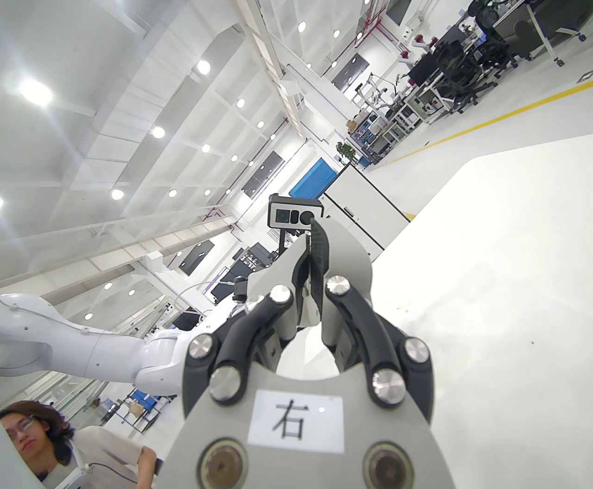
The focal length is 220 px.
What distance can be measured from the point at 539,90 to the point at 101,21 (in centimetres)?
432.4

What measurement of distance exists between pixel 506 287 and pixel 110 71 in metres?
3.785

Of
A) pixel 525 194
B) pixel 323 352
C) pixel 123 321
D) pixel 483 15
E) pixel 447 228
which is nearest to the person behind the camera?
pixel 525 194

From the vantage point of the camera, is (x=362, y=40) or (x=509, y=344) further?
(x=362, y=40)

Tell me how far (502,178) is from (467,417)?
0.357 m

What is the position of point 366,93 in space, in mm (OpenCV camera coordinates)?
(1743, -3614, 5739)

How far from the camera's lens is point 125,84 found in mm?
2575

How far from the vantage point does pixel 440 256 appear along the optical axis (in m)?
0.359

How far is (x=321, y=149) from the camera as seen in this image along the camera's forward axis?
602.6 cm

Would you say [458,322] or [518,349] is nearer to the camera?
[518,349]

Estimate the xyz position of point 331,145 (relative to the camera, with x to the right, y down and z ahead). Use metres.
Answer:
(0.857, -2.343, 5.990)

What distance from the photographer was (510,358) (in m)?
0.179

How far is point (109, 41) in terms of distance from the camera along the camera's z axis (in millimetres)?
2137

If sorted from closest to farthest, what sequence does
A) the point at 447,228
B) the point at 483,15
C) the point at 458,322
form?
1. the point at 458,322
2. the point at 447,228
3. the point at 483,15

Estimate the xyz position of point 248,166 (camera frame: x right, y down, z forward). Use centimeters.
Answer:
(-139.2, -179.7, 605.4)

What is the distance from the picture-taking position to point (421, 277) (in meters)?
0.364

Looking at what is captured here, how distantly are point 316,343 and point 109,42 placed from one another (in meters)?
3.539

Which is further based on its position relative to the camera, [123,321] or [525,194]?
[123,321]

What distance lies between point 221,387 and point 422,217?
1.793 feet

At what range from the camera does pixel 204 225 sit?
6.158m

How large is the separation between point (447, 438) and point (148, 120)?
13.936ft

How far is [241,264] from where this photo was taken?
5.338 meters

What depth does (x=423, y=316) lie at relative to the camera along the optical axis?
0.992ft
